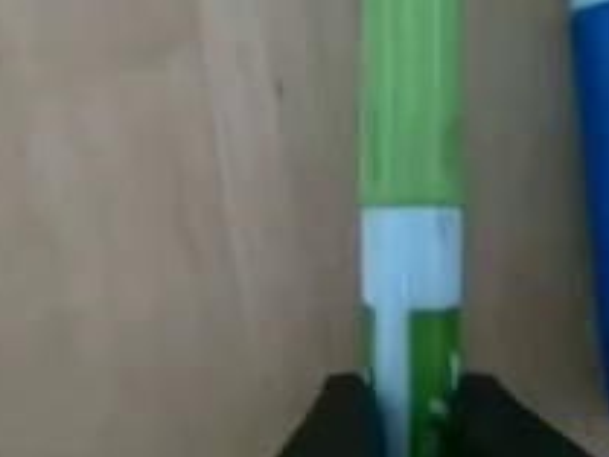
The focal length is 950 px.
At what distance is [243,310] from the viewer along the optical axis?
107 millimetres

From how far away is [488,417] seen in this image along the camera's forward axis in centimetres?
9.2

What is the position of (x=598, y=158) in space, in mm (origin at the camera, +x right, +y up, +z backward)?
(31, 7, -98)

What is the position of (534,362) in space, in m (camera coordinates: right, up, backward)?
(0.026, -0.015, -0.106)

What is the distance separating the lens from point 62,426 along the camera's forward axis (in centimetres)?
10.7

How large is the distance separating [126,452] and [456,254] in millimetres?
44

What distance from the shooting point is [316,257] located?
4.18 inches

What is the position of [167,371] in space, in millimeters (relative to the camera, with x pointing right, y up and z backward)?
(-15, -16, -107)

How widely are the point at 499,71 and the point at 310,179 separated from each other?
2.4 cm

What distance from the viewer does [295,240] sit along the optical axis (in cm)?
10.6

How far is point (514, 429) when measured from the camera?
0.089 metres

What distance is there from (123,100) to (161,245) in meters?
0.017

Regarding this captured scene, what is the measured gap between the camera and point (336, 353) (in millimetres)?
106

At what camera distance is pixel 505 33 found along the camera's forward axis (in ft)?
0.344

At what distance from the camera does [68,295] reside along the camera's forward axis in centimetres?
10.7

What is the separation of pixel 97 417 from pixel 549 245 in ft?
0.179
